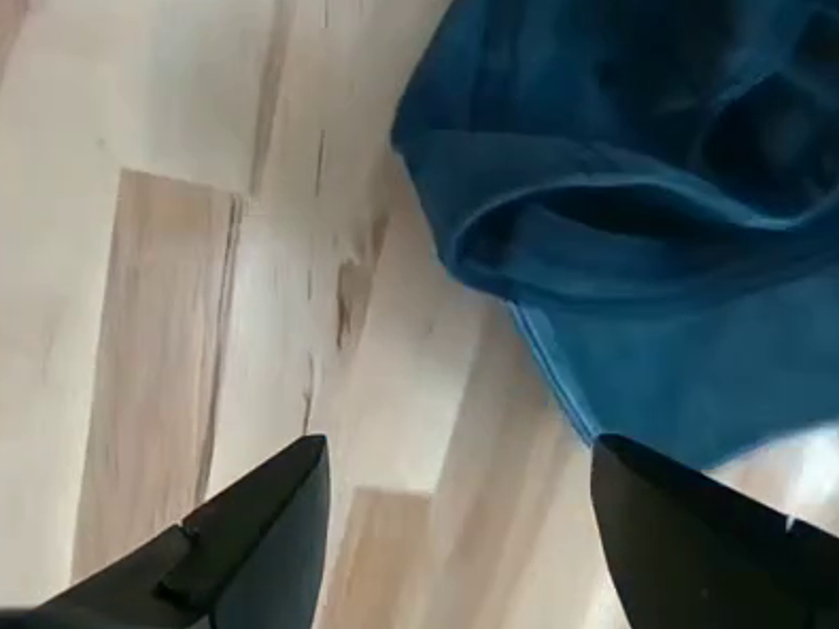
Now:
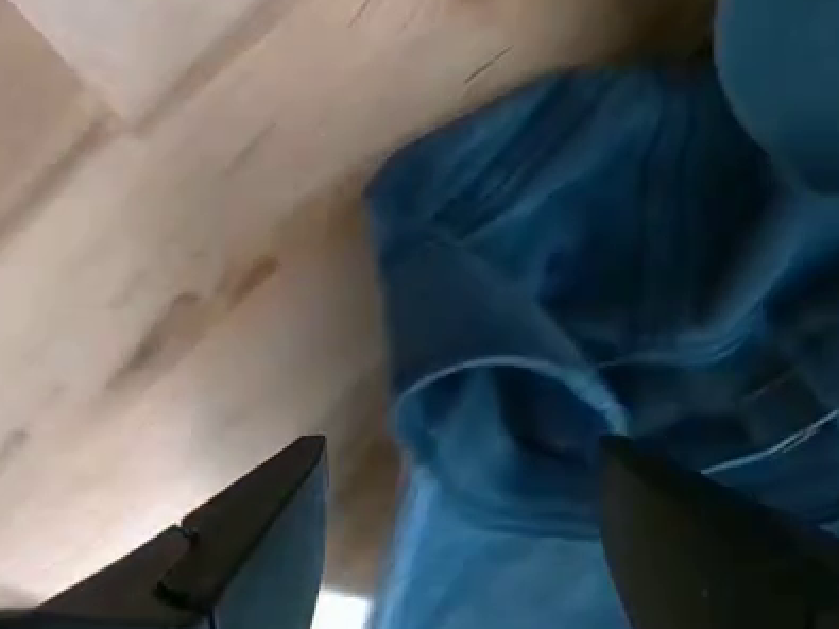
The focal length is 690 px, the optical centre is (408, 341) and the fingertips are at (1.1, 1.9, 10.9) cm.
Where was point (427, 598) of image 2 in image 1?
[628, 395]
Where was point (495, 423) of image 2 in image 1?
[588, 234]
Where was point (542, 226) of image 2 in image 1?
[570, 54]
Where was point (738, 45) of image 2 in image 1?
out of view
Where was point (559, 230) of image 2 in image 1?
[590, 46]
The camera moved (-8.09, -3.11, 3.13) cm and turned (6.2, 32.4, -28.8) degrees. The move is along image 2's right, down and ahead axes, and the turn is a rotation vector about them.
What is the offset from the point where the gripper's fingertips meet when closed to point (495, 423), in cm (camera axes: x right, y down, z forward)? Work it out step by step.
Same point in image 1: (588, 234)
Lens distortion: small
With the camera's turn undone = (588, 234) rotated by (-6.2, -32.4, 28.8) degrees = (214, 309)
Shift in x = 214 - 495 = -281 px
Pixels from centre = 214 - 408 = -194 px
Depth = (focal length × move right - pixels from centre × move ahead) / shift = (690 × (-8.09) - (-194) × 3.13) / (-281) = (-5582.1 - (-607.22)) / (-281) = -4974.88 / (-281) = 17.7 cm
Right of the camera = (x - centre x) × depth / focal length = (495 - 408) × 17.7 / 690 = 2.2 cm
Down from the camera = (y - centre y) × depth / focal length = (423 - 341) × 17.7 / 690 = 2.1 cm
From the fingertips = (right, down, depth) - fingertips = (2.2, 2.1, 17.7) - (1.1, 1.9, 10.9) = (1.1, 0.2, 6.8) cm
Would the fingertips close on that exact spot? no
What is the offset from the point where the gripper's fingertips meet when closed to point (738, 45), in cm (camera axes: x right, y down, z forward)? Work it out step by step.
Same point in image 1: out of view, so can't triangulate
Estimated depth ≈ 16.0 cm
Right of the camera = (x - centre x) × depth / focal length = (738 - 408) × 16.0 / 690 = 7.7 cm
Down from the camera = (y - centre y) × depth / focal length = (45 - 341) × 16.0 / 690 = -6.9 cm
From the fingertips = (right, down, depth) - fingertips = (7.7, -6.9, 16.0) - (1.1, 1.9, 10.9) = (6.6, -8.8, 5.1) cm
Would the fingertips close on that exact spot? no
